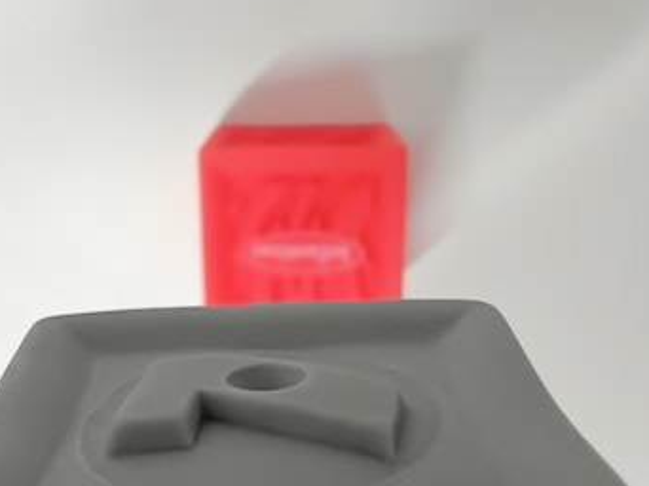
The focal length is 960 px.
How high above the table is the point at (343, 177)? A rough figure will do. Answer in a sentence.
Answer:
It's 5 cm up.
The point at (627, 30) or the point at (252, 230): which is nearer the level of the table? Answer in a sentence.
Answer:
It's the point at (627, 30).
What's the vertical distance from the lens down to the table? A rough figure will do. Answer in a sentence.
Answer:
The camera is at 30 cm.
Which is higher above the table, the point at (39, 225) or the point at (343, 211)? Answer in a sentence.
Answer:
It's the point at (343, 211).
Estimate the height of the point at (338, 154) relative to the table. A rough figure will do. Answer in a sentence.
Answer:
It's 5 cm up.
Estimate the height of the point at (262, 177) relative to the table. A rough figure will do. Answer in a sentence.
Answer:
Its height is 5 cm.
